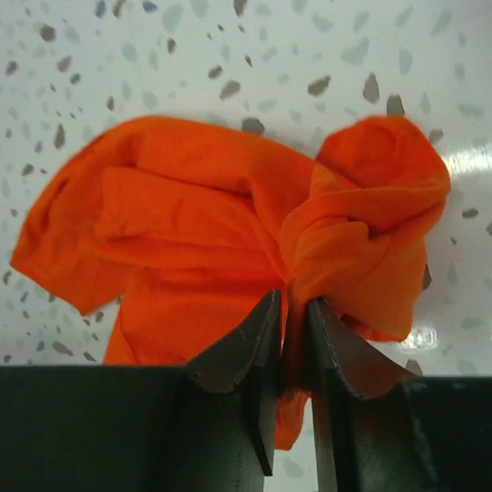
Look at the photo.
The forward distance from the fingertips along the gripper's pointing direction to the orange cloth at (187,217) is 5.6 inches.
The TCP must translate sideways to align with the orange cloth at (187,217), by 3.3 inches left.
